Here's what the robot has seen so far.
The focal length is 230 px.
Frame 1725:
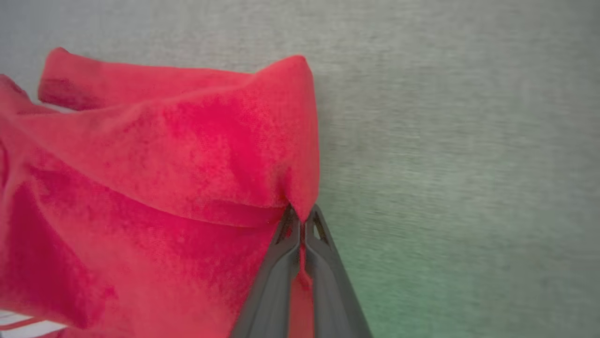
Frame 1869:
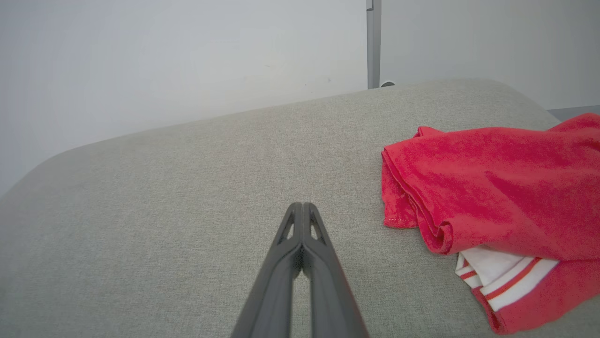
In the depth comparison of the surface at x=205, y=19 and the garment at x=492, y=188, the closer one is the garment at x=492, y=188.
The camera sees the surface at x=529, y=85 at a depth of 681 mm.
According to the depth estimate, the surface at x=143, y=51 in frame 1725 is 159 mm from the camera.
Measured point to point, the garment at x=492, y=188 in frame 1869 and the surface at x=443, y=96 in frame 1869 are 239 mm apart.
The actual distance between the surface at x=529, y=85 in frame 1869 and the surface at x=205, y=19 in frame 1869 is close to 947 mm.
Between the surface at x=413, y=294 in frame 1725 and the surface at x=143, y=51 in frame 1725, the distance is 225 mm.
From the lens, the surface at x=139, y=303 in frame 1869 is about 222 mm away.
